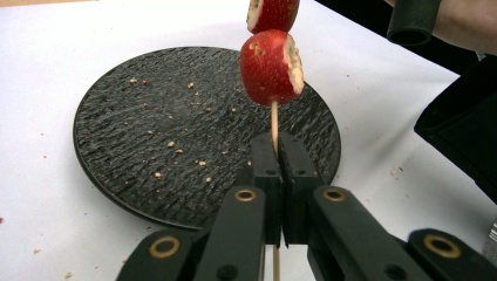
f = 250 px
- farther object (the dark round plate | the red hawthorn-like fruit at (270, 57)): The dark round plate.
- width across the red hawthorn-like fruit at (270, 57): 2.1 cm.
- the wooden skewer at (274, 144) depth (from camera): 9.9 cm.
